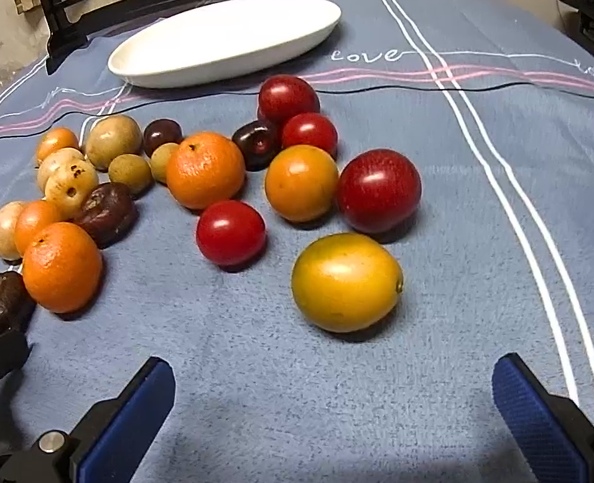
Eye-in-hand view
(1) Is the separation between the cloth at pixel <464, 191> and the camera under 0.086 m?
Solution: no
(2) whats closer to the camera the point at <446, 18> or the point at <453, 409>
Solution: the point at <453, 409>
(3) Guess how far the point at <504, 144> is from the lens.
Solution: around 0.217 m
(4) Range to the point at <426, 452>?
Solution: around 0.112 m
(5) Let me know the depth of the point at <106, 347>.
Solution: around 0.157 m
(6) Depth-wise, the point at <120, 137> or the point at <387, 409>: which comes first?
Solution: the point at <387, 409>
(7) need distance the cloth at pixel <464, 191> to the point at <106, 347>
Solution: around 0.199 m
